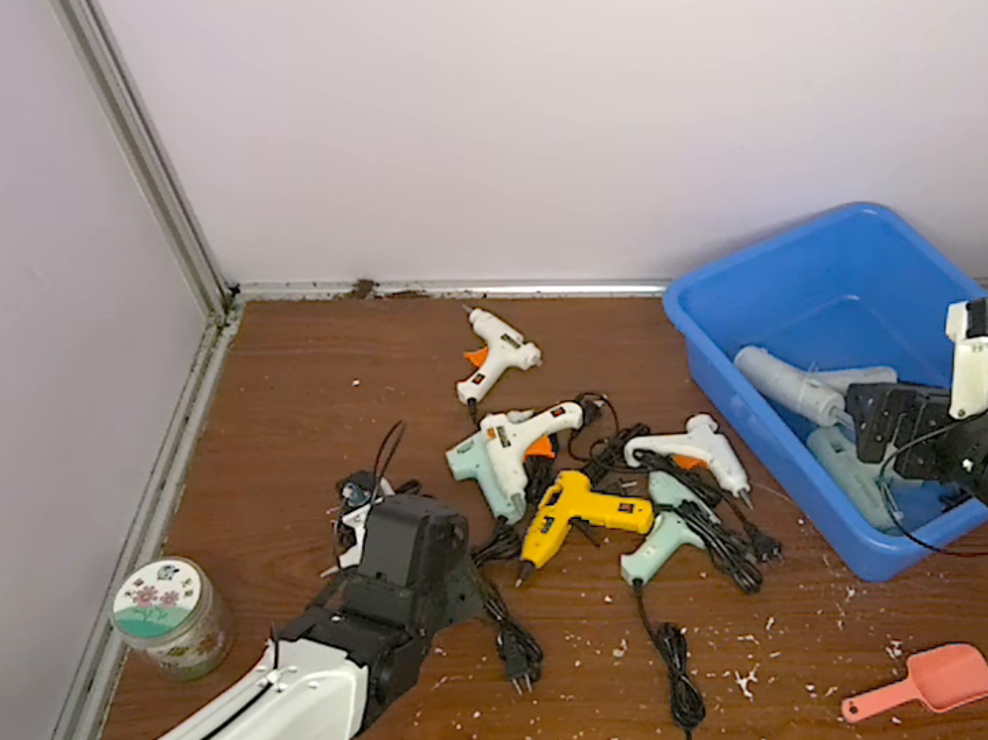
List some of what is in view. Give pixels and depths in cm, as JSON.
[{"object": "small mint glue gun", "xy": [673, 530], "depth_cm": 99.3}, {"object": "pink plastic scoop", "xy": [957, 673], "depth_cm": 91.2}, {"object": "black power cord with plug", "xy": [689, 703], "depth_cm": 89.7}, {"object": "small white glue gun", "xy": [504, 347], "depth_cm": 117.4}]
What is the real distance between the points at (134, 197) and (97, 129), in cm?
9.6
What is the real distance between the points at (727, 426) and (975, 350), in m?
0.385
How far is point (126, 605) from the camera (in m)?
0.886
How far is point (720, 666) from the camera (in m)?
0.926
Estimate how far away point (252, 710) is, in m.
0.548
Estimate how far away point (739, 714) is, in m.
0.904
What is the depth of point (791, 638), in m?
0.951
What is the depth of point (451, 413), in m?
1.129
